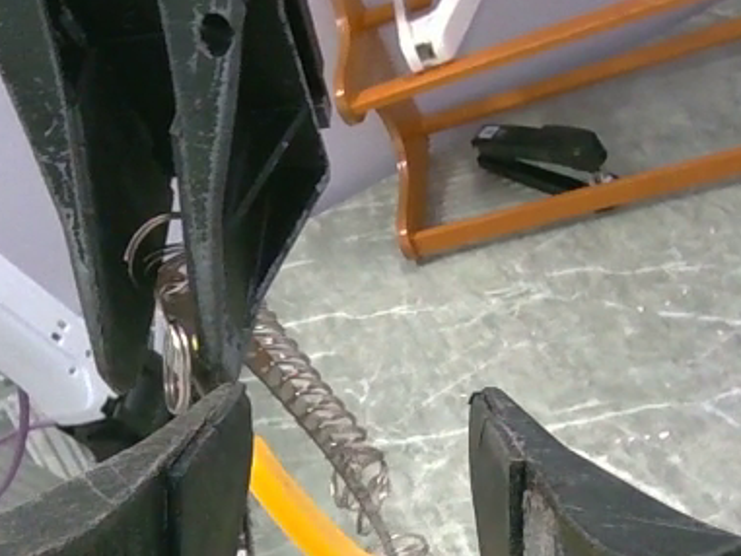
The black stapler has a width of 58 millimeters.
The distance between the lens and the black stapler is 668 millimeters.
